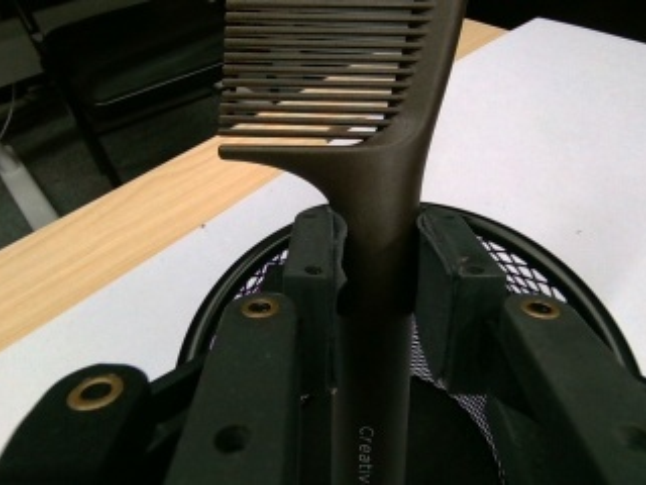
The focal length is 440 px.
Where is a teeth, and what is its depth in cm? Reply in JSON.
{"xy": [319, 55], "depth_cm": 9.9}
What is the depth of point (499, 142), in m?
0.296
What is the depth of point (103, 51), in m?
0.915
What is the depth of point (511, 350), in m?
0.070
